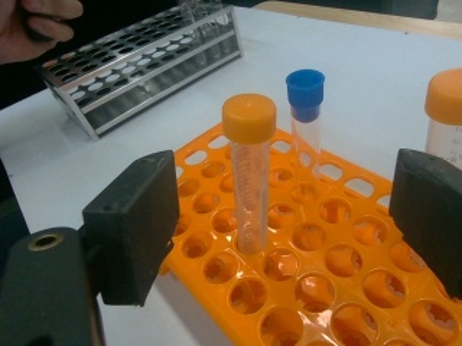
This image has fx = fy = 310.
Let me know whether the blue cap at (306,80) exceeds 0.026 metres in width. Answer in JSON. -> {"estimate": false}
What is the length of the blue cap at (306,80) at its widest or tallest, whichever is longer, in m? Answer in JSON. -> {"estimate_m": 0.022}
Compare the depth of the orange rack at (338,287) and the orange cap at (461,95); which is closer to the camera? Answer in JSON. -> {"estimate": "orange cap"}
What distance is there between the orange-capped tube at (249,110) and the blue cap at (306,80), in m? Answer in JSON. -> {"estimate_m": 0.034}
